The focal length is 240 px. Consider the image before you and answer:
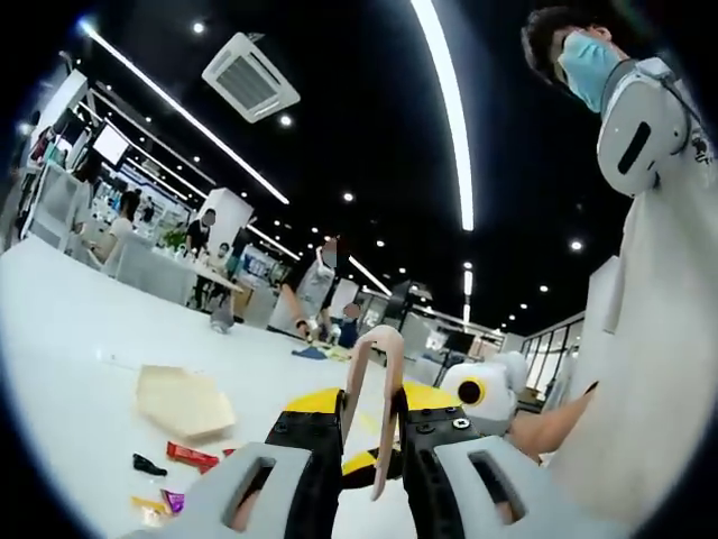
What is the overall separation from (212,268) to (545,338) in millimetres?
7287

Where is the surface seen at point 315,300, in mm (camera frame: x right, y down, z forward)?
(-368, 175, 1722)

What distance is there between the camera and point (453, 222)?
10.667ft

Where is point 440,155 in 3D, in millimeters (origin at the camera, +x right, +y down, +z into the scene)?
(796, -1292, 2222)

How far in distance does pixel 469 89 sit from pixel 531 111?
53.5 cm

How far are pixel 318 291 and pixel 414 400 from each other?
168.6 centimetres

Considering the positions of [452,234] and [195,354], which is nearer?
[195,354]

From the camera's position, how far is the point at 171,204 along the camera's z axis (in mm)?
4211

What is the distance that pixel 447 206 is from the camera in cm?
298.3

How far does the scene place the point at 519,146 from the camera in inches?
62.30

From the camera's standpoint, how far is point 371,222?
4145 mm

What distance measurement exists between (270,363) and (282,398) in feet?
0.91

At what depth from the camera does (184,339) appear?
57.8 cm

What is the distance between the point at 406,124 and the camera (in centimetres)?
198.5

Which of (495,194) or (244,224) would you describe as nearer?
(495,194)

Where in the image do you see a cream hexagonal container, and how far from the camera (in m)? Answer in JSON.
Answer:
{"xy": [185, 399], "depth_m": 0.318}

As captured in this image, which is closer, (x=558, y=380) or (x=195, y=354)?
(x=195, y=354)

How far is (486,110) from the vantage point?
1.42 metres
